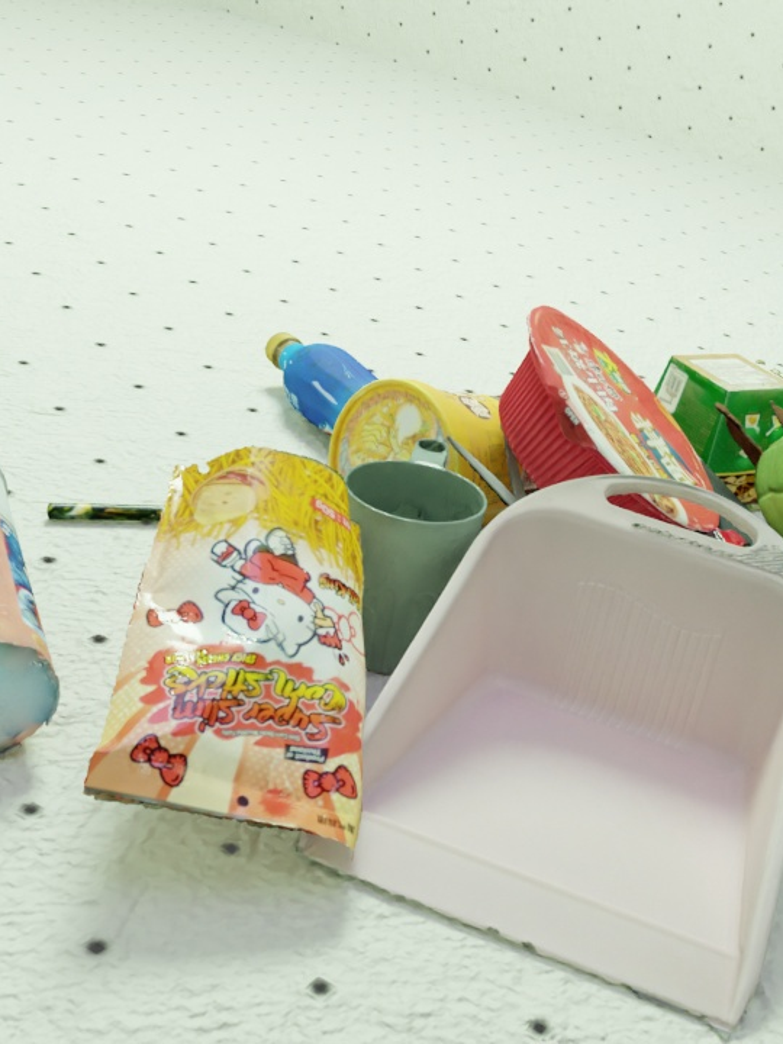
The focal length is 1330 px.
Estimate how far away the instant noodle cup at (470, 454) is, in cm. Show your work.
Opposite edges: (330, 434), (521, 495)
Real size: about 14.1 cm
Size in the image = sqrt((521 - 330)^2 + (495 - 434)^2) = 201 px
Distance from the camera = focal length * real size / size in the image = 1330 * 14.1 / 201 = 93.3 cm
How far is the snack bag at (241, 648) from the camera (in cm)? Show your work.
Opposite edges: (238, 448), (241, 821)
Real size: about 18.1 cm
Size in the image = sqrt((241 - 238)^2 + (821 - 448)^2) = 373 px
Distance from the camera = focal length * real size / size in the image = 1330 * 18.1 / 373 = 64.5 cm
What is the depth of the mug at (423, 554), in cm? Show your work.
Opposite edges: (365, 462), (389, 673)
Real size: about 12.9 cm
Size in the image = sqrt((389 - 365)^2 + (673 - 462)^2) = 212 px
Distance from the camera = focal length * real size / size in the image = 1330 * 12.9 / 212 = 80.9 cm
